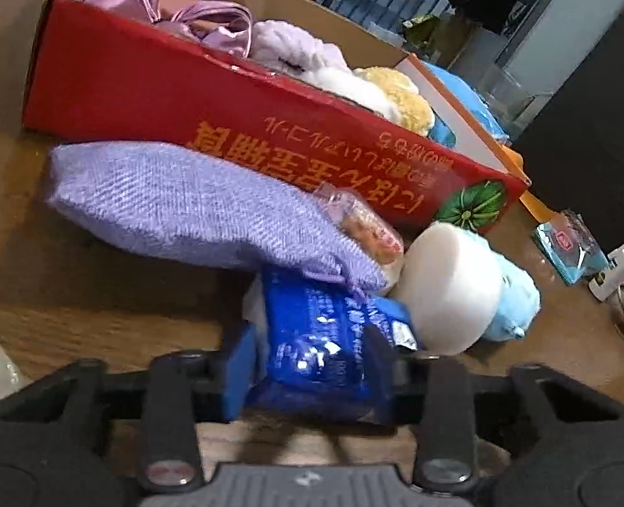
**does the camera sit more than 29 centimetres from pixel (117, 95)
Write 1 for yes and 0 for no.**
0

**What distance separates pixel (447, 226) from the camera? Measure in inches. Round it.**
Looks like 9 inches.

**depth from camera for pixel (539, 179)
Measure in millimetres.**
Depth: 605 millimetres.

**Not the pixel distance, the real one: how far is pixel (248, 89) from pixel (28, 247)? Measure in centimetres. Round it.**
I'd say 12 centimetres.

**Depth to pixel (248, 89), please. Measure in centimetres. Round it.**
Its depth is about 21 centimetres.

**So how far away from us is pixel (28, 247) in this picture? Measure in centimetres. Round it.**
Maybe 16 centimetres.

